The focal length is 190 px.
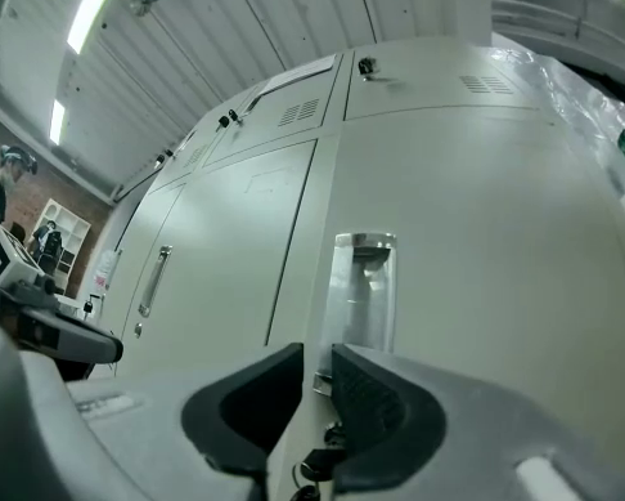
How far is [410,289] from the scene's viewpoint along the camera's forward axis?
0.117 m

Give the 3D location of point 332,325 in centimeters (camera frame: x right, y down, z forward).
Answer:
(1.3, 5.1, 12.8)

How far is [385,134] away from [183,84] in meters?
2.347

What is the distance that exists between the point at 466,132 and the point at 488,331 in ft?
0.621

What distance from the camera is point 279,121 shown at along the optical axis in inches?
11.84

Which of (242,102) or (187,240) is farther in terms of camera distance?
(242,102)

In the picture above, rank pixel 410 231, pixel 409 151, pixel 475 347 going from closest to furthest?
1. pixel 475 347
2. pixel 410 231
3. pixel 409 151

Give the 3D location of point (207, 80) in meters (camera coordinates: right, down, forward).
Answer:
(-0.993, -1.581, 1.345)

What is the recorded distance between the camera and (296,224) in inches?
7.02

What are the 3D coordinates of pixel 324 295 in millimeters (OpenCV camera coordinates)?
(9, 33, 139)

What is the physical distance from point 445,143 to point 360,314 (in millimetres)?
179

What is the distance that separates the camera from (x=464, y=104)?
0.539ft

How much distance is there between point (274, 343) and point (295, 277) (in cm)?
5.3

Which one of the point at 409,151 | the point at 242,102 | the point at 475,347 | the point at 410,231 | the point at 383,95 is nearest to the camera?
the point at 475,347

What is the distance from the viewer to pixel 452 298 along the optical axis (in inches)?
4.11

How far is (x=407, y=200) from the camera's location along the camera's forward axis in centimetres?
14.5

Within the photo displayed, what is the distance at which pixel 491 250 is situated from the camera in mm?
104

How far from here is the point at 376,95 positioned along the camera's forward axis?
0.762 ft

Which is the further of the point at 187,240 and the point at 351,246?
the point at 187,240

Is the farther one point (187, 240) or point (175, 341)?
point (187, 240)

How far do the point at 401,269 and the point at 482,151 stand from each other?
144 millimetres

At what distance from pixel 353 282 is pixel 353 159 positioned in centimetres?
13.0

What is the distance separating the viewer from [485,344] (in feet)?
0.278
